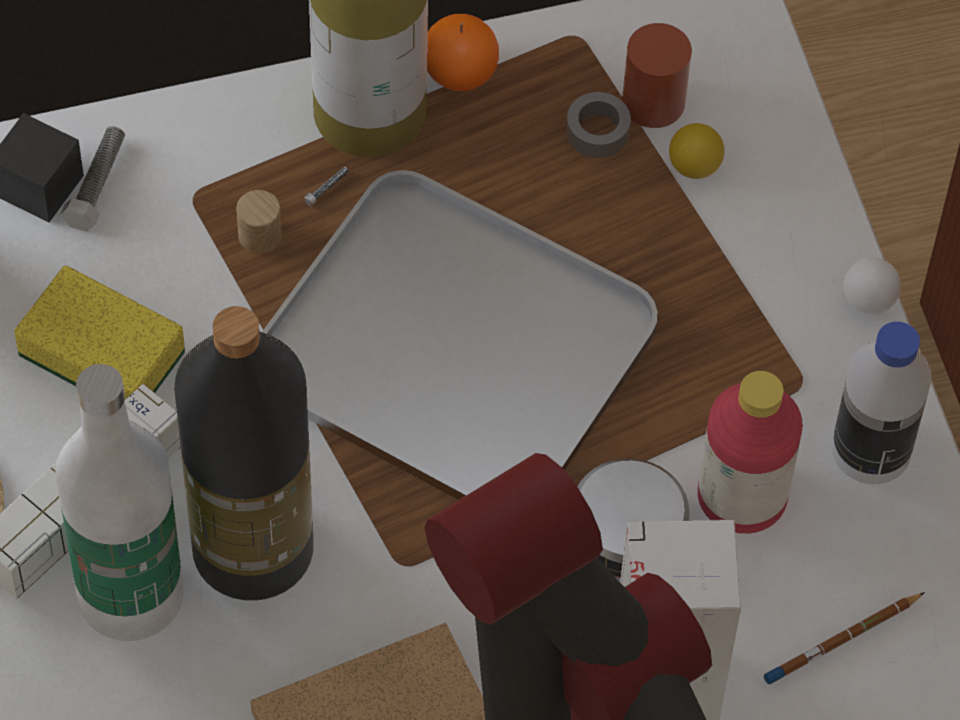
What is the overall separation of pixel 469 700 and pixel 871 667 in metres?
0.290

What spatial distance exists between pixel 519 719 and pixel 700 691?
310 millimetres

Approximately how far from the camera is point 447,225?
2.646 m

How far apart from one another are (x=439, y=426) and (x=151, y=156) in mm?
327

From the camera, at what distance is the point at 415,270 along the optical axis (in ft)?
8.612

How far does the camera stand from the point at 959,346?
3273 mm

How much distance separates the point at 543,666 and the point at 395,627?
1.396 ft

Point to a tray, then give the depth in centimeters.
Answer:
(458,336), 259.7 centimeters

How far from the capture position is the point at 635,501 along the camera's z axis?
2.495 meters

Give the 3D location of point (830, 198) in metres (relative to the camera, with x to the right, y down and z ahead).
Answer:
(0.270, -0.124, 2.671)

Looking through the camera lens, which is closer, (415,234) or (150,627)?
(150,627)

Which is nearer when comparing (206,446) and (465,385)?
(206,446)

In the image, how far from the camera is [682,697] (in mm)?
2070

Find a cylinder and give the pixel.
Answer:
(656, 75)

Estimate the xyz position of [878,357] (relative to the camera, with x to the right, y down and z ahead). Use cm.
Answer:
(27.9, -0.2, 243.0)

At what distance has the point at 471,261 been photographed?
263.0cm

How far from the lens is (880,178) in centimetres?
344.4

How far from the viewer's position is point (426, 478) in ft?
8.305

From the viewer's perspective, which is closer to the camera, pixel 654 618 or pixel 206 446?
pixel 654 618
